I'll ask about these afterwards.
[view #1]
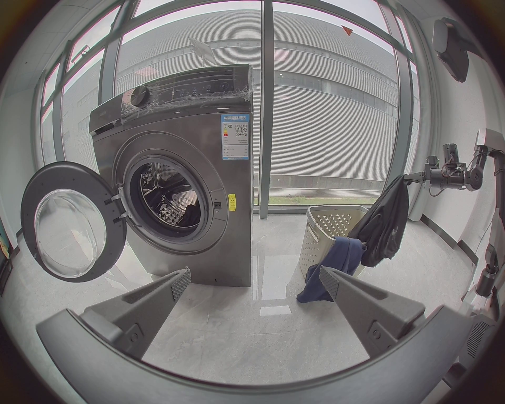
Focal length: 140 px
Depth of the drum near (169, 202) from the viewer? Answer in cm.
61.8

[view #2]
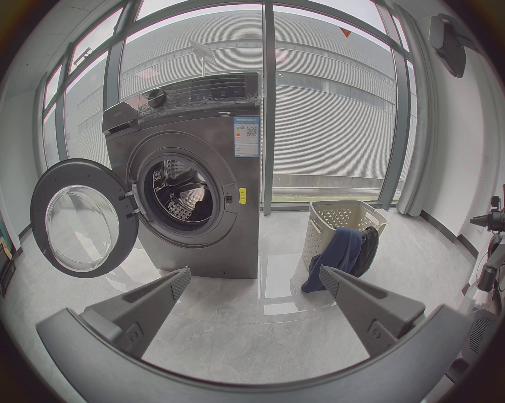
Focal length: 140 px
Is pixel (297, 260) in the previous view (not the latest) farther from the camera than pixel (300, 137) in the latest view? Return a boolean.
False

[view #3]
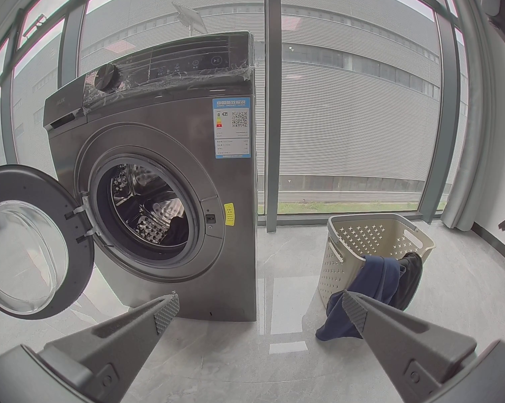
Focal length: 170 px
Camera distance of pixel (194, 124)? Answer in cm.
29.9

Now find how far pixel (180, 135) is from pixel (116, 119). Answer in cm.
15.6

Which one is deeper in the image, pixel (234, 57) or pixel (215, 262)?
pixel (215, 262)

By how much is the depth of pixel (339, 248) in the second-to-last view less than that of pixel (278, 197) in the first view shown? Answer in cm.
83.5

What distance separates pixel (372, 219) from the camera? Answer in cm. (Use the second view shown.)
59.6

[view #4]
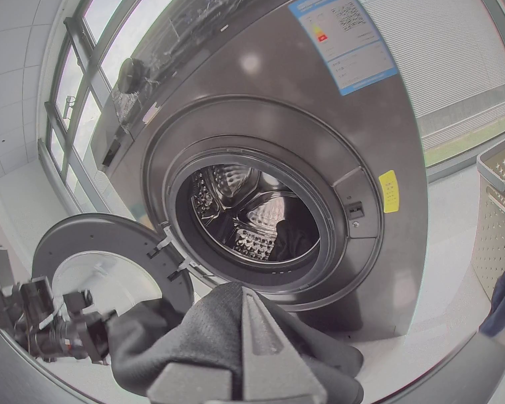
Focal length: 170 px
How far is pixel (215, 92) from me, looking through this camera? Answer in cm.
18.5

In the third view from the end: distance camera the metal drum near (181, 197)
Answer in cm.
77.1

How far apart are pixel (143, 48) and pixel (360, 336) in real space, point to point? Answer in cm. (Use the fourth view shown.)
76.6

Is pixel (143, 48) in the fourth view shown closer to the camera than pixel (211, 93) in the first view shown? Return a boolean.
True

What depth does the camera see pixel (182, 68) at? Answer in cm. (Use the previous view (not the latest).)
25.0

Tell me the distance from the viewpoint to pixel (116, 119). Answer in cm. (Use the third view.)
29.1

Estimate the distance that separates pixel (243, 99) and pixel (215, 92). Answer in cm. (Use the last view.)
3.7

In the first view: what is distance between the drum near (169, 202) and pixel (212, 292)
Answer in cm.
49.6

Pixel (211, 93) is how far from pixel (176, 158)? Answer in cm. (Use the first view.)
19.2

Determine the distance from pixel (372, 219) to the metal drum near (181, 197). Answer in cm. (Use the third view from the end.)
111.7

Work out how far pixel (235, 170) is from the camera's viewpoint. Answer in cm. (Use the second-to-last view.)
33.5

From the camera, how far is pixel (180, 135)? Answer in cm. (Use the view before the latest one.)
31.0

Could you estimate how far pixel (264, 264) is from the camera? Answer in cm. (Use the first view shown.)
75.0

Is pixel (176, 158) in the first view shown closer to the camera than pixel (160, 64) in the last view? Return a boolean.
False

